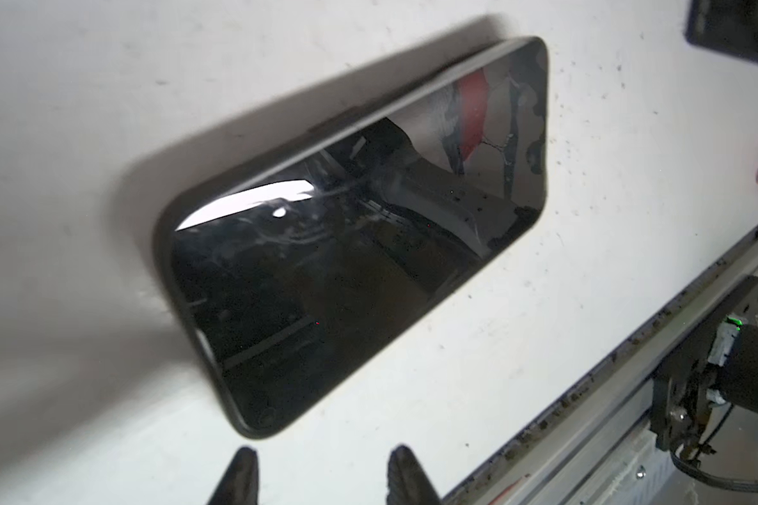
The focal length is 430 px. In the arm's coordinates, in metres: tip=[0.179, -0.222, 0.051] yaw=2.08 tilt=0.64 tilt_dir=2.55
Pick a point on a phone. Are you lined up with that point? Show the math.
Phone: at (309, 253)
Going straight down, the gripper lands at: (255, 400)
Error right in the image ≈ 0.016 m
Error up in the image ≈ 0.037 m
Image right, in the arm's axes = (cos(yaw), sin(yaw)) = (cos(2.08), sin(2.08)) = (-0.487, 0.873)
Image up, in the arm's axes = (-sin(yaw), cos(yaw)) = (-0.873, -0.487)
Move = error right × image right + error up × image up = 0.016 × (-0.487, 0.873) + 0.037 × (-0.873, -0.487) = (-0.040, -0.004) m
New position = tip + move = (0.179, -0.222) + (-0.040, -0.004) = (0.139, -0.226) m
Length of the move = √((-0.040)² + (-0.004)²) = 0.040 m
Lined up (within 0.02 m)? 0.040 ≥ 0.02, so no
